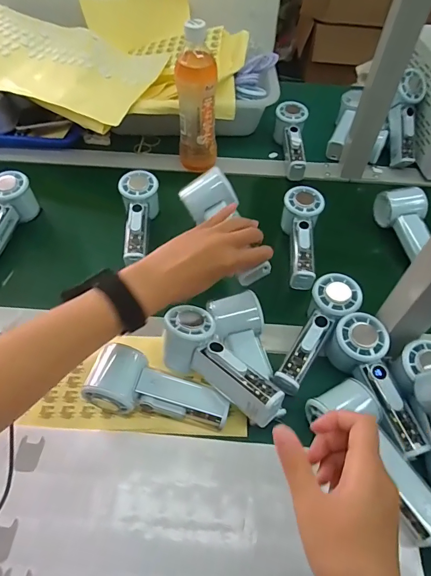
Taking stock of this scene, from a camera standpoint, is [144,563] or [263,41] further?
[263,41]

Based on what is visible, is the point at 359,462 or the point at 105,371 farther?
the point at 105,371

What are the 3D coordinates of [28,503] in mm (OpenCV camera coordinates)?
(-181, 208, 365)

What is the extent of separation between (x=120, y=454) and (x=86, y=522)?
63mm

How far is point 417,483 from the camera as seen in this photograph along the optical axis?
358 mm

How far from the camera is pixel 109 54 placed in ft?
2.227

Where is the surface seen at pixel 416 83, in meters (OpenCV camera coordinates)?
(0.349, -0.354, 0.655)

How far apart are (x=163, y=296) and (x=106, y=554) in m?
0.237

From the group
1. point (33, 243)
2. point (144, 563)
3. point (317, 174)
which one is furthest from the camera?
point (317, 174)

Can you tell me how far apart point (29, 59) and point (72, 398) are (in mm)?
591

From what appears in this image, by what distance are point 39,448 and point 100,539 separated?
0.363ft

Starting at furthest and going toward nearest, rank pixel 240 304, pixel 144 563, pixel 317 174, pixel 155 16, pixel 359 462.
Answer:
pixel 155 16 → pixel 317 174 → pixel 240 304 → pixel 144 563 → pixel 359 462

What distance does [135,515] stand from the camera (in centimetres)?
35.7

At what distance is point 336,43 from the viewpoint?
196.5 cm

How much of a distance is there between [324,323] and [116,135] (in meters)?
0.530

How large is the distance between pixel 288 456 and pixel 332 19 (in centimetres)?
228.5

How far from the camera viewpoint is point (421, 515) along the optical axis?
0.338m

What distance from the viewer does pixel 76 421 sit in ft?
1.363

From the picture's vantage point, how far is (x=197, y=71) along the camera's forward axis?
53.7cm

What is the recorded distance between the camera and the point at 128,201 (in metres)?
0.561

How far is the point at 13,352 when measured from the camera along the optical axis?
0.299 metres

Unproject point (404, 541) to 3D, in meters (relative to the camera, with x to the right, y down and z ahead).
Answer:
(0.179, 0.240, 0.359)

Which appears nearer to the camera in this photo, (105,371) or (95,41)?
(105,371)
